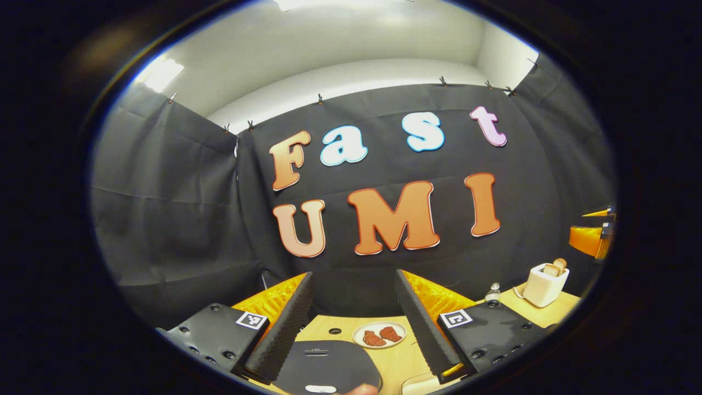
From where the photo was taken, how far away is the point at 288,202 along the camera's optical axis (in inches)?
35.39

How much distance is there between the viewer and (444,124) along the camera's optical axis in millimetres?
719

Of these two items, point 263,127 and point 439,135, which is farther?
point 263,127

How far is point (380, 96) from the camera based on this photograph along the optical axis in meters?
0.840

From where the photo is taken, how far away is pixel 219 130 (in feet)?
2.951

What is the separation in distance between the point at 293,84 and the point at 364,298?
1.928 metres

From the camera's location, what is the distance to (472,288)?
574 millimetres

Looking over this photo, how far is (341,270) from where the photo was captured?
0.770m

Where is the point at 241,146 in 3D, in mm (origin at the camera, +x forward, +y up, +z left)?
(1089, 457, 845)

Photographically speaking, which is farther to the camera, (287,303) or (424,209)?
(424,209)

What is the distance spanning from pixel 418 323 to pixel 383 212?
2.157ft

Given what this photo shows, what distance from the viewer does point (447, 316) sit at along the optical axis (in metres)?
0.058

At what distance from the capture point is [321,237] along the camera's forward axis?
812mm

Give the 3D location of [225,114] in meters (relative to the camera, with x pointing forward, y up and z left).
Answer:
(1.435, 1.135, 1.498)

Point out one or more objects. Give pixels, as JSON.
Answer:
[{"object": "rice cooker", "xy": [327, 368]}, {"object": "bench", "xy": [403, 359]}, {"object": "pale oblong button", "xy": [321, 389]}]

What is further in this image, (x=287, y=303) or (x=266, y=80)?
(x=266, y=80)

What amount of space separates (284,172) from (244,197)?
14.60 inches

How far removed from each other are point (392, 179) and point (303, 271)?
2.284 ft
